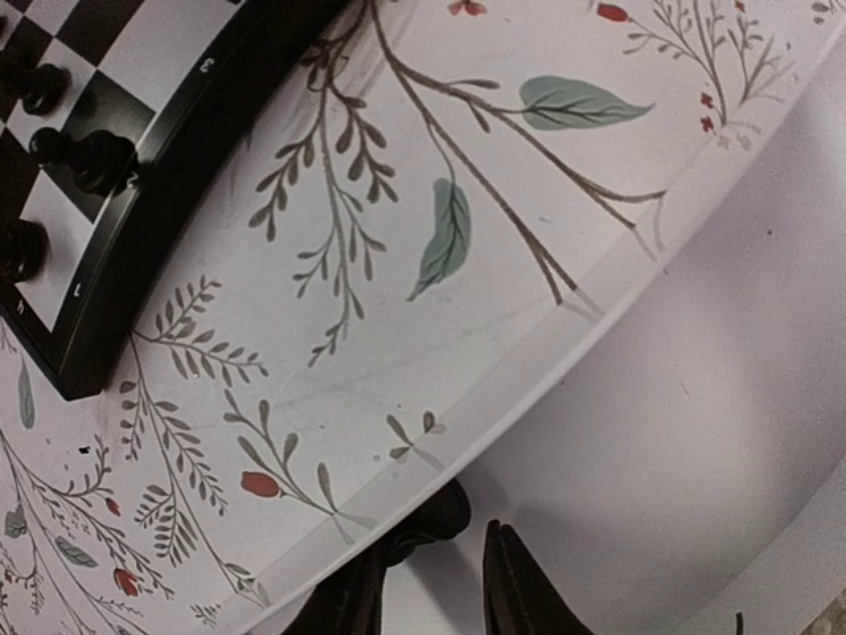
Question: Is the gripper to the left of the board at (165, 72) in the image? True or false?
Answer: False

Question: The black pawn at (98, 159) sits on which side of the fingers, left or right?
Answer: left

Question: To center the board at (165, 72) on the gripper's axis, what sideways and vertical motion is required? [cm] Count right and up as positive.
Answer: [-6.3, 10.3]

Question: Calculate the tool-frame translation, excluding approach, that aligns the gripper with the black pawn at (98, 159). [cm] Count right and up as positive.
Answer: [-7.7, 8.5]

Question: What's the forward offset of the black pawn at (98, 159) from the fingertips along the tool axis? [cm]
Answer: 2.7

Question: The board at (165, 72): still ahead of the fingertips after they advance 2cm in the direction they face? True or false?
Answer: True

